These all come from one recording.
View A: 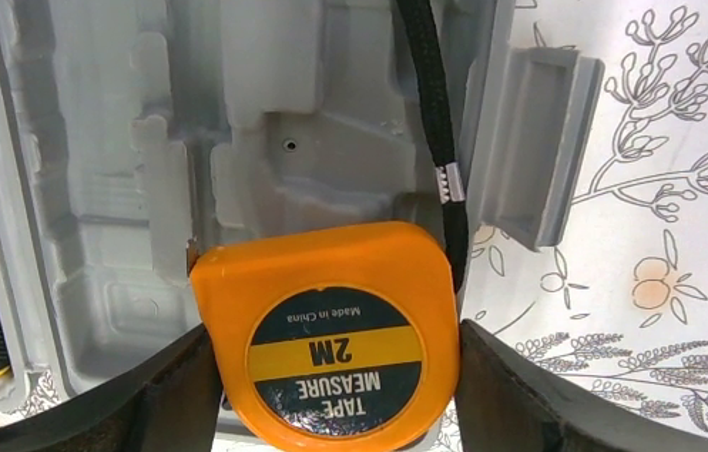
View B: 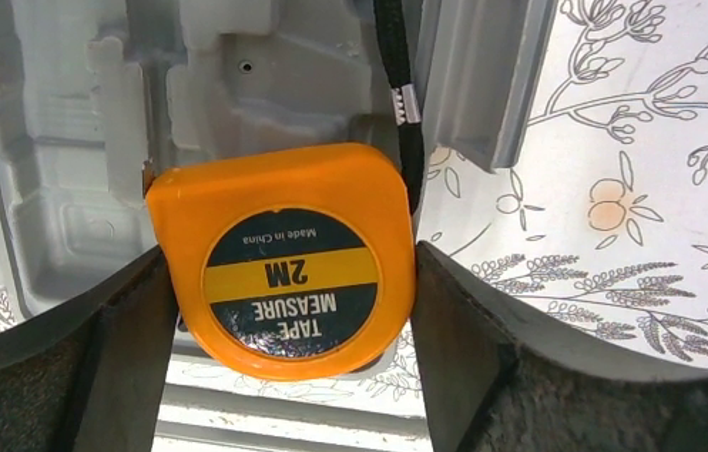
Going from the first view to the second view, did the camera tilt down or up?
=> Down
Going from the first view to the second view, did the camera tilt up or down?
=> Down
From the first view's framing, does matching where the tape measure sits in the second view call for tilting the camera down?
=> Yes
